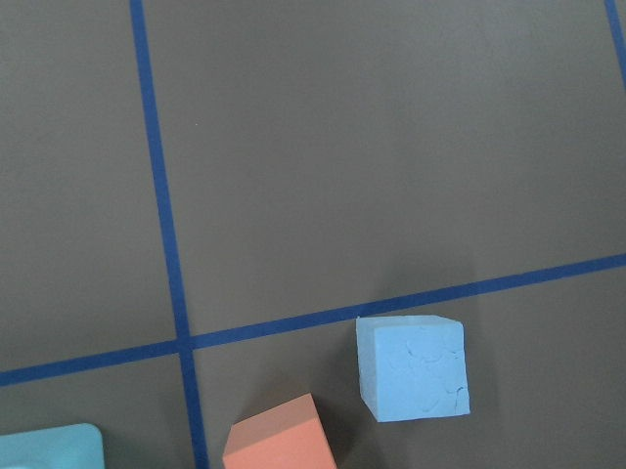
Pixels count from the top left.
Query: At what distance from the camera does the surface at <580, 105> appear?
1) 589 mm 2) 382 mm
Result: 2) 382 mm
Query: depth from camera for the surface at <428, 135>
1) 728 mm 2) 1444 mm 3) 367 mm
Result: 3) 367 mm
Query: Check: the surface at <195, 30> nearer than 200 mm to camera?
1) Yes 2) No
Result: 2) No
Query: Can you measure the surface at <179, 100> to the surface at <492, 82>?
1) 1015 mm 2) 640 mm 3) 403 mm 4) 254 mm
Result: 4) 254 mm
